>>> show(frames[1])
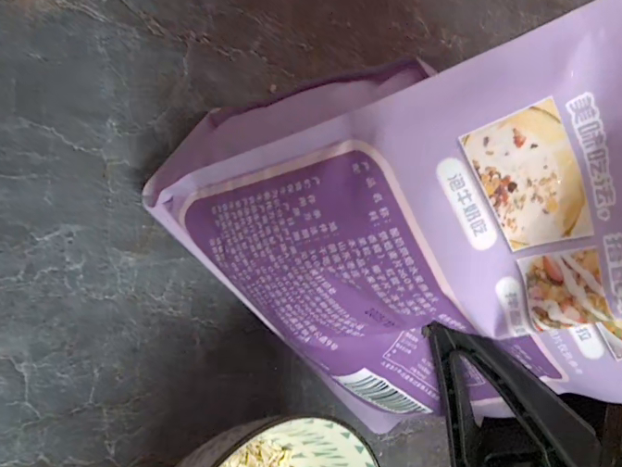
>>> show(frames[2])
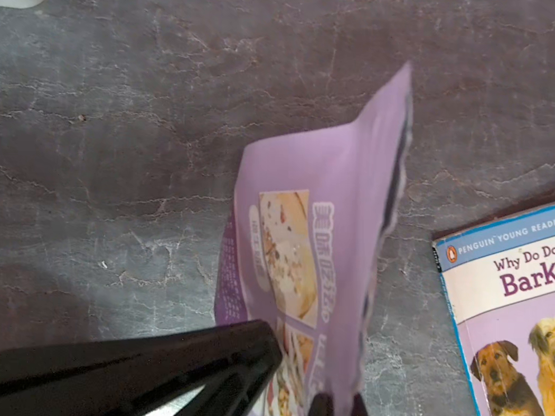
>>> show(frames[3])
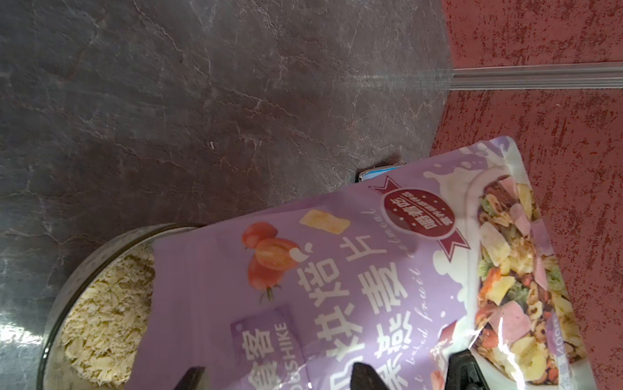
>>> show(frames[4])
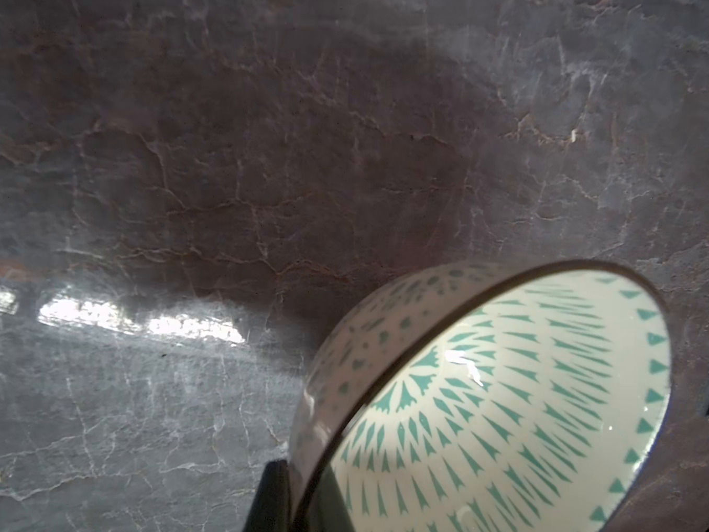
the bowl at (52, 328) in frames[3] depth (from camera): 10.6 cm.
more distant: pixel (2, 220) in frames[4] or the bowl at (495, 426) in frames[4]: The bowl at (495, 426) in frames[4].
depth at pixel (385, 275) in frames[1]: 20.8 cm.
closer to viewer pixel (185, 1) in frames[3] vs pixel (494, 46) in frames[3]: Pixel (185, 1) in frames[3].
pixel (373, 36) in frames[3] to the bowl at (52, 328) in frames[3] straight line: 41.6 cm.
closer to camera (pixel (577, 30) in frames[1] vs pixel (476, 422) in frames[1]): Pixel (577, 30) in frames[1].
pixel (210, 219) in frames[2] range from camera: 28.4 cm.
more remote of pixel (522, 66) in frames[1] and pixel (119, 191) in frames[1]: Pixel (119, 191) in frames[1].
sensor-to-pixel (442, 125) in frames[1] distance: 17.4 cm.
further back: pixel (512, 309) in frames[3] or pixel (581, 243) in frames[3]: Pixel (581, 243) in frames[3].
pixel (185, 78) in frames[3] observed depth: 19.8 cm.
